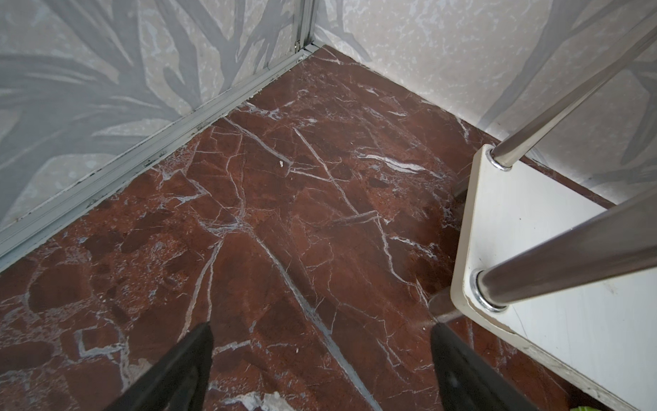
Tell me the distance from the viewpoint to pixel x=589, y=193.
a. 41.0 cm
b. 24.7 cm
a
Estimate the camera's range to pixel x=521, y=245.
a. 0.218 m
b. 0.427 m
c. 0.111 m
a
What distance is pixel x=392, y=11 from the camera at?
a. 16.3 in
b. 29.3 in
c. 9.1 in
a
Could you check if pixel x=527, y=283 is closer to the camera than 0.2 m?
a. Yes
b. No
a
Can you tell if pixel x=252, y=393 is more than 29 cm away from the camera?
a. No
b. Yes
a
